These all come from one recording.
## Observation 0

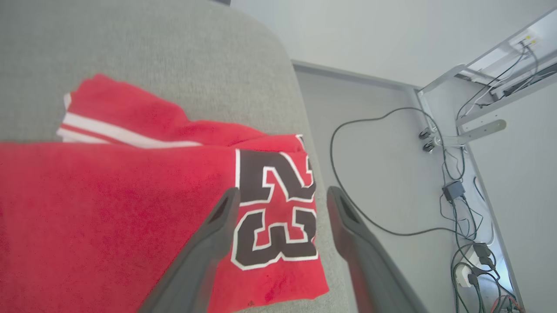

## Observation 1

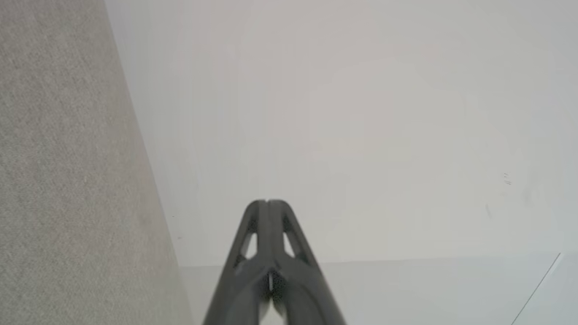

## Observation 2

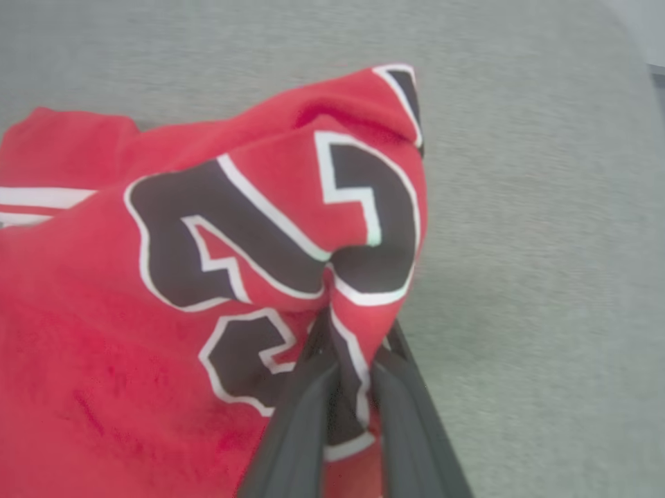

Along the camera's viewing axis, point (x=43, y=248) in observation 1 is 20.2 cm out.
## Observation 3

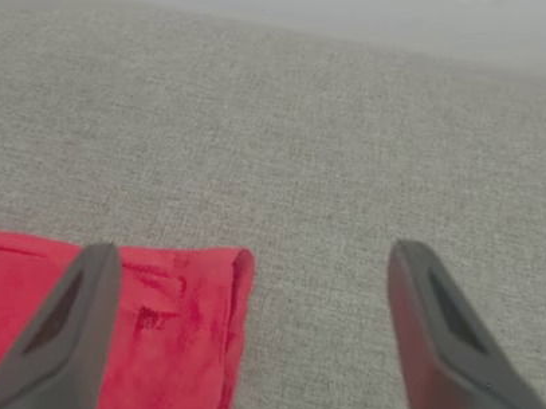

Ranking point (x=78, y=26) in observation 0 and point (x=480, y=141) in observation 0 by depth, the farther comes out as point (x=480, y=141) in observation 0.
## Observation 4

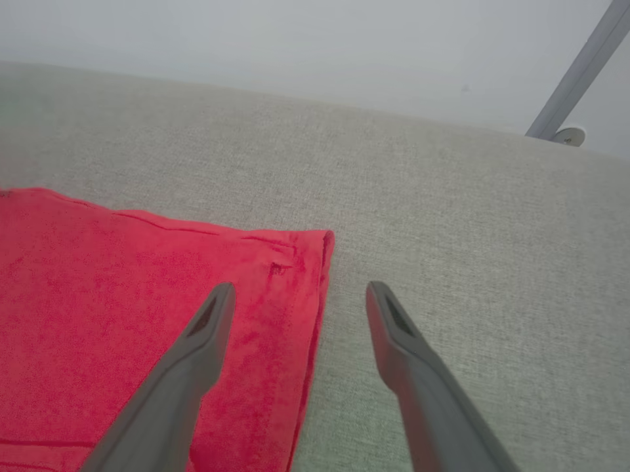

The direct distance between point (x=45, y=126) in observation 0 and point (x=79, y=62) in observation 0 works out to 7.4 cm.
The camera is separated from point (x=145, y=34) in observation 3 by 32.8 cm.
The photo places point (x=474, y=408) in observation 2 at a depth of 17.6 cm.
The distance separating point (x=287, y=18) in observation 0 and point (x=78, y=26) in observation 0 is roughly 45.6 cm.
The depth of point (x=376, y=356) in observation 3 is 22.0 cm.
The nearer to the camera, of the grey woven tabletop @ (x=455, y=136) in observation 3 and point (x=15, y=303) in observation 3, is point (x=15, y=303) in observation 3.
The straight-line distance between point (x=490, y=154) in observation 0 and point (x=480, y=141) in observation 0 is 6.8 cm.
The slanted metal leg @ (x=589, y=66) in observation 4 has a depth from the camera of 42.4 cm.
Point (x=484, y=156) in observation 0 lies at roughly 88.5 cm from the camera.
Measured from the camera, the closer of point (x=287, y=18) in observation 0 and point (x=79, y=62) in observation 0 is point (x=79, y=62) in observation 0.
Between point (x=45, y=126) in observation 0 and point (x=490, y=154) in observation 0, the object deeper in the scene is point (x=490, y=154) in observation 0.
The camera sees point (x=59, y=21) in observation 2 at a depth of 21.9 cm.
